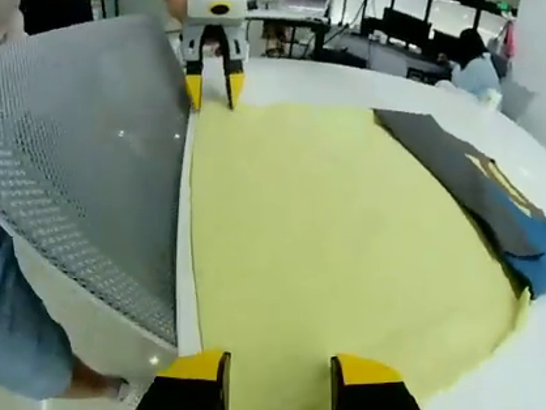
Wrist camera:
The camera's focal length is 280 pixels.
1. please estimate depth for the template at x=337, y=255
around 17.3 cm
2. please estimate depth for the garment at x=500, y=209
around 23.3 cm
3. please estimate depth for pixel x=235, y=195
around 21.0 cm
